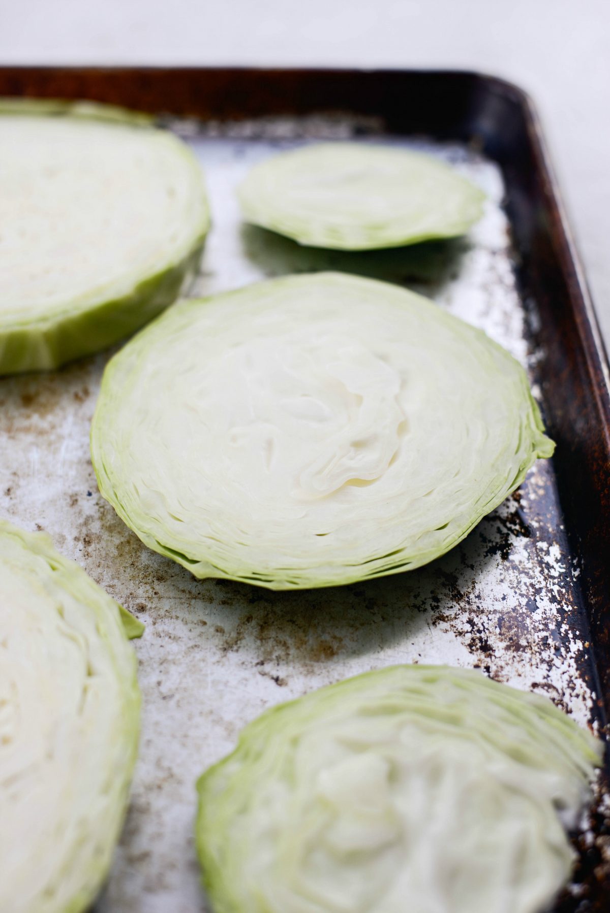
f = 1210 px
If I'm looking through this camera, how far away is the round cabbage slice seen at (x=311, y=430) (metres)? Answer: 0.418 m.
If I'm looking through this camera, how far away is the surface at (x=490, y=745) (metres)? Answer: 0.348 m.
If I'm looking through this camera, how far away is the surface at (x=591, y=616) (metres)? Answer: 0.396 m.
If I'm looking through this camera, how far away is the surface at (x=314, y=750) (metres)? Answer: 0.346 m.
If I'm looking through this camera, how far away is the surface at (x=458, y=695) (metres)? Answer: 0.360 m.
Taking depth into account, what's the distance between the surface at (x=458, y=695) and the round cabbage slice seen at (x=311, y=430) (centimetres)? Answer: 10.8 cm.
